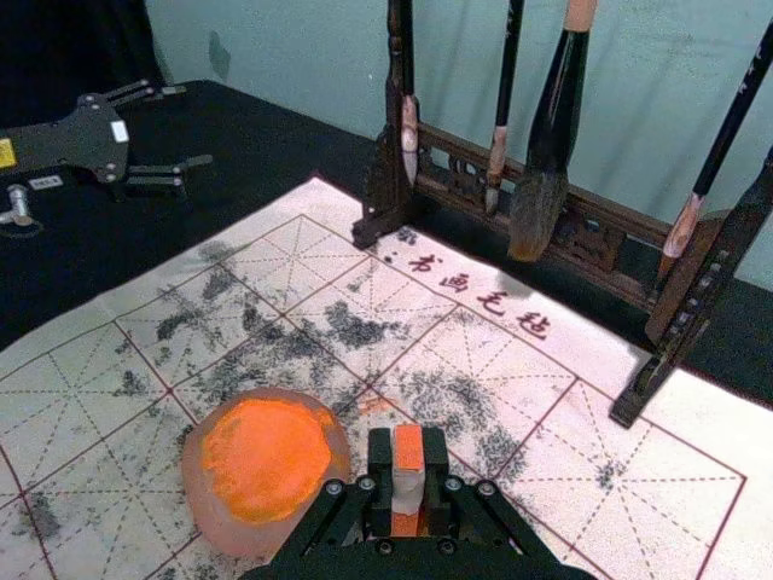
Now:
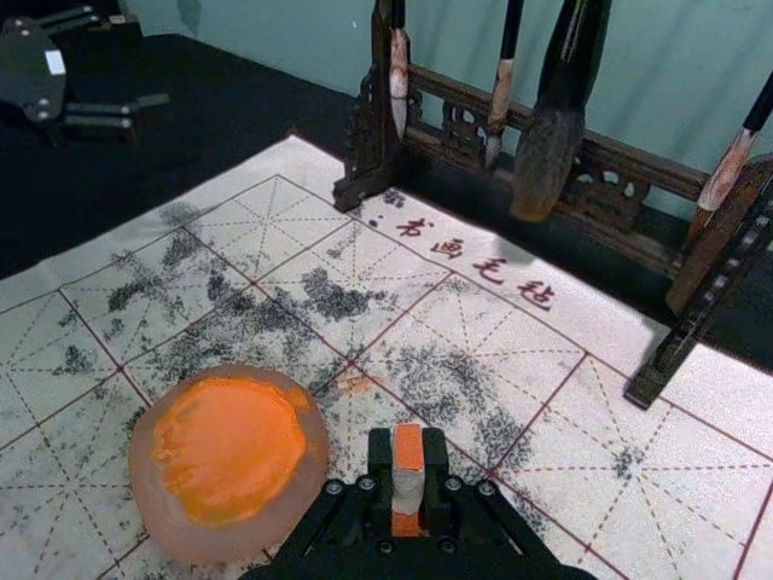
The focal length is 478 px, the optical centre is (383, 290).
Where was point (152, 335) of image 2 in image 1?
[196, 361]
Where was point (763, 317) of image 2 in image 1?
[739, 345]
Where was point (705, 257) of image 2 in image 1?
[675, 296]
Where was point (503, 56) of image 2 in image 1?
[497, 123]
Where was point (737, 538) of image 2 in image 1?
[703, 540]
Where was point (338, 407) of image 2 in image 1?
[358, 425]
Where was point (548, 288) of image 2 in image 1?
[545, 319]
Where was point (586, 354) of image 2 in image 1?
[576, 379]
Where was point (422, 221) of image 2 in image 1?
[432, 257]
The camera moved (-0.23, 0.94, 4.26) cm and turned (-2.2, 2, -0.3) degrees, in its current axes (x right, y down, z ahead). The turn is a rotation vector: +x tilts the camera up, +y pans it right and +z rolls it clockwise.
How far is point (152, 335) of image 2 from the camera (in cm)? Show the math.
Same point in image 1: (196, 361)
Lens distortion: small
Without the rotation = (196, 361) rotated by (2.2, -2, 0.3) degrees = (177, 342)
Disparity in x = 177 - 152 = 25 px
Pixels from centre = 177 - 383 = -206 px
Depth = (focal length · move right - pixels from centre · move ahead) / disparity = (478 · (-0.23) - (-206) · 4.26) / 25 = (-109.94 - (-877.56)) / 25 = 767.62 / 25 = 30.7 cm
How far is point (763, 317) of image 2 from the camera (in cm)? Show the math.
Same point in image 1: (739, 345)
Lens distortion: small
Without the rotation = (739, 345) rotated by (2.2, -2, 0.3) degrees = (712, 327)
Disparity in x = 712 - 763 = -51 px
Pixels from centre = 712 - 383 = 329 px
Depth = (focal length · move right - pixels from centre · move ahead) / disparity = (478 · (-0.23) - 329 · 4.26) / (-51) = (-109.94 - 1401.54) / (-51) = -1511.48 / (-51) = 29.6 cm
